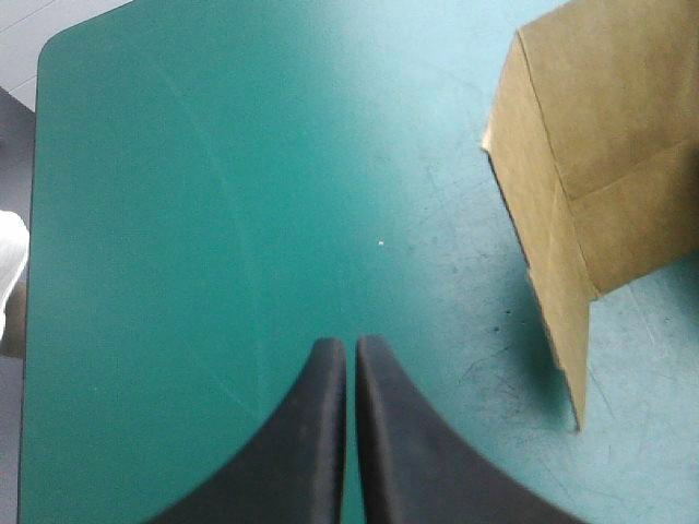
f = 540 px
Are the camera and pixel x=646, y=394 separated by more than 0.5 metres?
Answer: no
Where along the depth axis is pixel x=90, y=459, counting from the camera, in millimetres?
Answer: 393 millimetres
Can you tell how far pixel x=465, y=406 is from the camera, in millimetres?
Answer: 337 millimetres
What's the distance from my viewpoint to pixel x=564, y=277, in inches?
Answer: 11.2 inches
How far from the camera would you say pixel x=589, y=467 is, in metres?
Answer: 0.308 metres
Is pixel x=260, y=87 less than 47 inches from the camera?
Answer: yes
